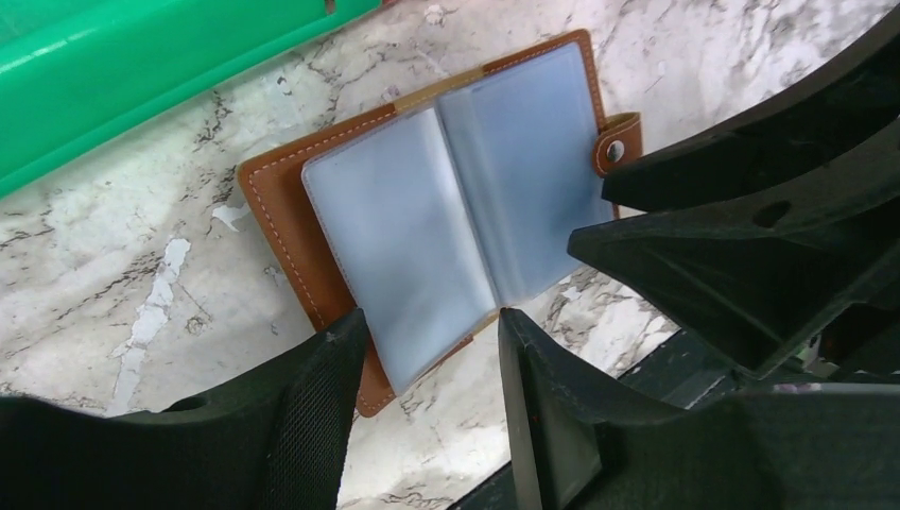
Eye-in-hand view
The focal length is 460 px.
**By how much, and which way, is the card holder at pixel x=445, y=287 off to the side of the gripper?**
right 0.4 centimetres

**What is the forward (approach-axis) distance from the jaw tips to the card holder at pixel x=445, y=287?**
2.8 centimetres

